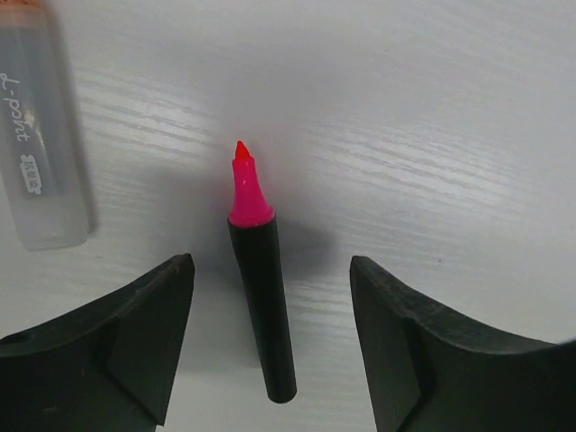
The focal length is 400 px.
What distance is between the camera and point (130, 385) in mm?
92

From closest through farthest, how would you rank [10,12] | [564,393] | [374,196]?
[564,393], [10,12], [374,196]

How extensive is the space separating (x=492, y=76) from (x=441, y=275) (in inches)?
3.25

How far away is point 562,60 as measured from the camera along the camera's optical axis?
0.154 metres

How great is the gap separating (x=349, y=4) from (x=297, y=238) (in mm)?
88

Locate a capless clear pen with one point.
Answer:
(29, 122)

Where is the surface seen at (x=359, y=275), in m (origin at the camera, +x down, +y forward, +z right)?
(0.020, 0.133, 0.024)

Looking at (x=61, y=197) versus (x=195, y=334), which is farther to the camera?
(x=195, y=334)

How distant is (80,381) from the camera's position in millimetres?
70

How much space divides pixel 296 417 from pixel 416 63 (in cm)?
15.8

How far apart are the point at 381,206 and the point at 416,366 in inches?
3.58

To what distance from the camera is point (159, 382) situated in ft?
0.367

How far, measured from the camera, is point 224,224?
0.154 m

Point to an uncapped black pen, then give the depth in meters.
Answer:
(261, 287), 0.145 meters

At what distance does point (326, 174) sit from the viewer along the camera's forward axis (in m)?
0.154

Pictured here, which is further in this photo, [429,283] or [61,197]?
[429,283]

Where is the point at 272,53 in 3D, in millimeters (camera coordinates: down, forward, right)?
(-58, 142, -6)

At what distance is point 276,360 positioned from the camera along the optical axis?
15.7cm

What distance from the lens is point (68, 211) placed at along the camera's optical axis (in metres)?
0.142
